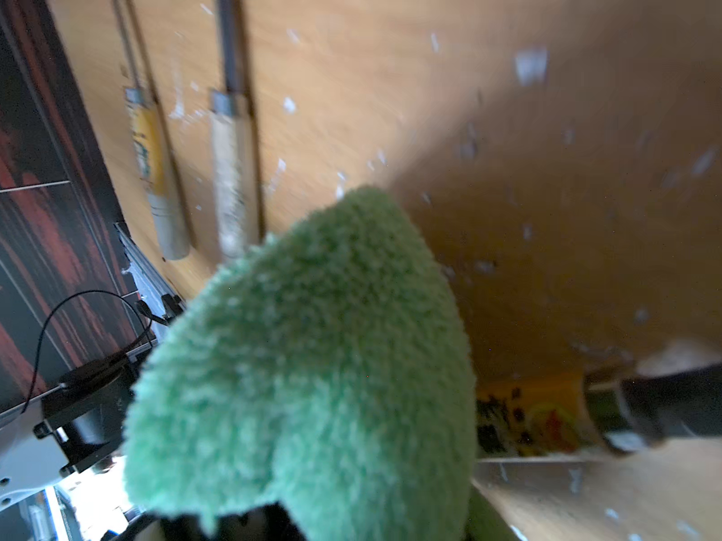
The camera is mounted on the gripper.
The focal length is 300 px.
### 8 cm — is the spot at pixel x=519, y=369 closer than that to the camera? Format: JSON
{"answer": false}

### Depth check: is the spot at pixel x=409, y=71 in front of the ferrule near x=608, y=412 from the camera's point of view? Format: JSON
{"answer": false}

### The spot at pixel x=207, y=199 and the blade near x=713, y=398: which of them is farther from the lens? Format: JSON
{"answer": "spot at pixel x=207, y=199"}

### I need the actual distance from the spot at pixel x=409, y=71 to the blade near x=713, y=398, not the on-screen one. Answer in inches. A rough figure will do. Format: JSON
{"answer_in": 4}

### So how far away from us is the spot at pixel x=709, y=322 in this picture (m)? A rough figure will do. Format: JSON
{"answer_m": 0.06}

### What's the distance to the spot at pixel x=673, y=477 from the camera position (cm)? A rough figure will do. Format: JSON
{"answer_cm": 8}

